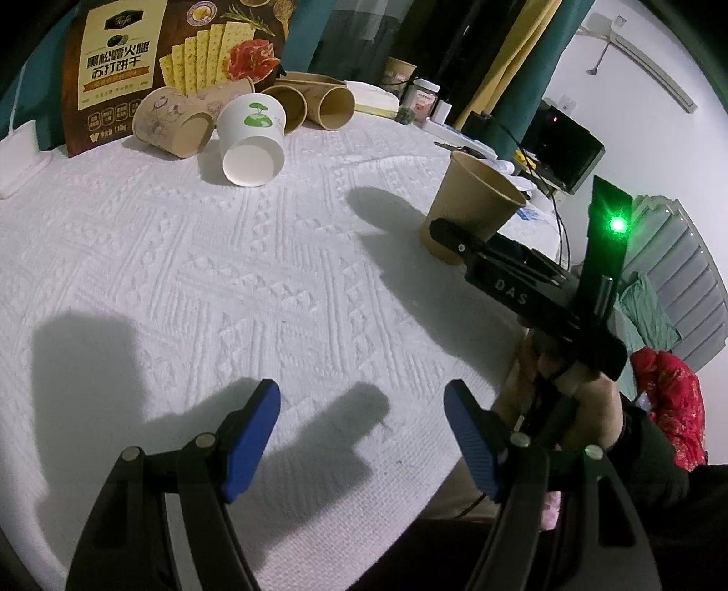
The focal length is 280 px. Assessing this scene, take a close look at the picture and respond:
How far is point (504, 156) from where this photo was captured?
2.997ft

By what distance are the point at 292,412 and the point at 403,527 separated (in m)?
0.080

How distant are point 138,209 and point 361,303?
0.643ft

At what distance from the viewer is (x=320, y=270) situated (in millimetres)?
185

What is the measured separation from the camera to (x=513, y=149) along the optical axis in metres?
0.890

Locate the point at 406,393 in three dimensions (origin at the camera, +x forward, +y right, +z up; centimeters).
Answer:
(15.1, 2.6, -4.6)

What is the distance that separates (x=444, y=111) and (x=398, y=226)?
484mm

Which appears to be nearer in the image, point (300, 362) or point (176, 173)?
point (300, 362)

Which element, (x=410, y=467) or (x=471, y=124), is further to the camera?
(x=471, y=124)

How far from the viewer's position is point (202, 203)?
188mm

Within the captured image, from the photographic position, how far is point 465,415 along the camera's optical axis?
9.2 cm

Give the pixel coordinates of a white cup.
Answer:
(250, 141)

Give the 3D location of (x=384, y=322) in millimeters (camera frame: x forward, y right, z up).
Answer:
(177, 15, -8)

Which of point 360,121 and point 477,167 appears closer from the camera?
point 477,167

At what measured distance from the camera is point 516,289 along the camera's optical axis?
147 millimetres

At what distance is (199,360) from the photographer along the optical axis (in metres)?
0.122

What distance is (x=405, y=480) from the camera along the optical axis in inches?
4.73

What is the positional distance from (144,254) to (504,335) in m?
0.279
